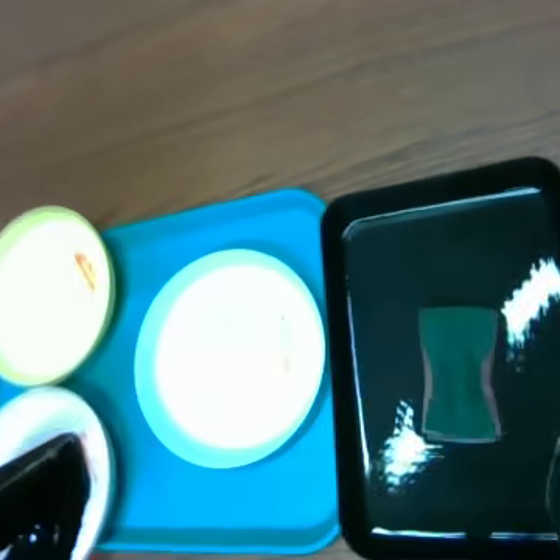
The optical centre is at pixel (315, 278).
<question>Give the position of the green sponge in the camera frame (x right, y down, z forward), in centimetres.</question>
<answer>(10.6, 3.7, 36.7)</answer>
